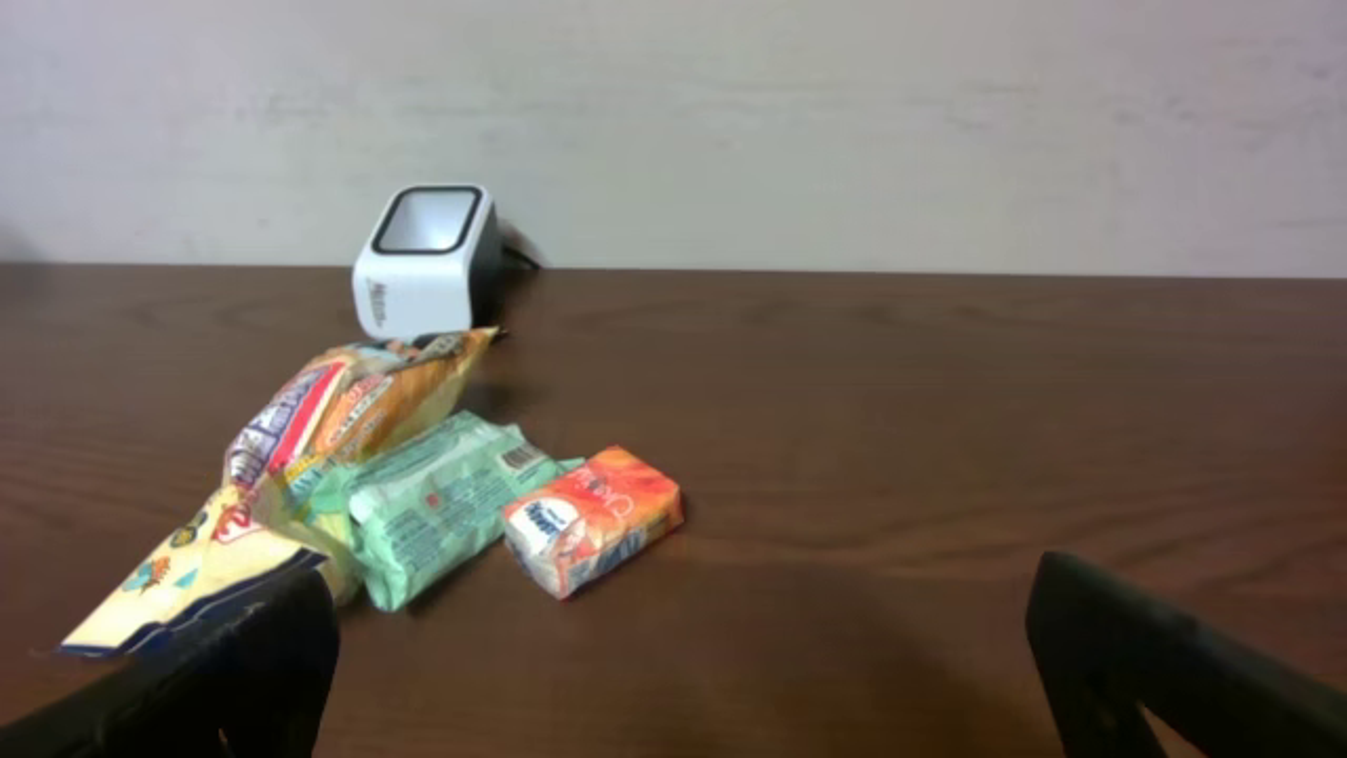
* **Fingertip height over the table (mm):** 160
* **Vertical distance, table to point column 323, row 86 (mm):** 158
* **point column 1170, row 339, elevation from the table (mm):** 0
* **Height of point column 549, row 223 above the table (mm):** 40
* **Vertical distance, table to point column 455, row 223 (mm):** 72
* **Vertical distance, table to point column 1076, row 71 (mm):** 157
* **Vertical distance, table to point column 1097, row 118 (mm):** 123
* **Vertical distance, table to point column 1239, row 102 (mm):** 133
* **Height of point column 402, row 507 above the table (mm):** 39
